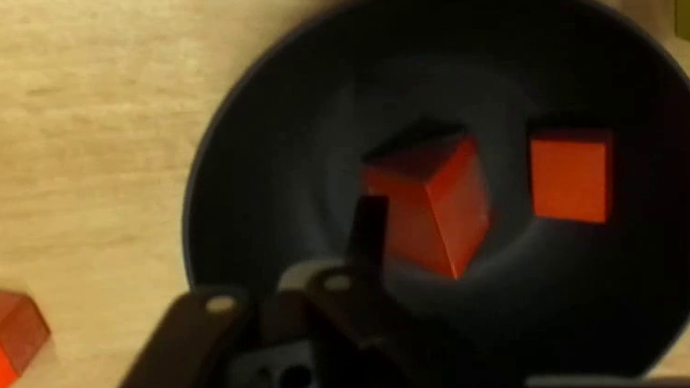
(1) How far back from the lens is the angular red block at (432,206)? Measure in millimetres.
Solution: approx. 229 mm
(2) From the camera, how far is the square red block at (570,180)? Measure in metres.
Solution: approx. 0.244 m
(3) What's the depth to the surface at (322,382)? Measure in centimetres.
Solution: approx. 11.9 cm
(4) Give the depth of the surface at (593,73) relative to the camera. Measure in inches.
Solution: approx. 9.0 in
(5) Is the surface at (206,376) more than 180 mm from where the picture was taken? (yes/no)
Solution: no
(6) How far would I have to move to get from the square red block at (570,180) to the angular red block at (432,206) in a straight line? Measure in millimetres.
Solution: approx. 57 mm
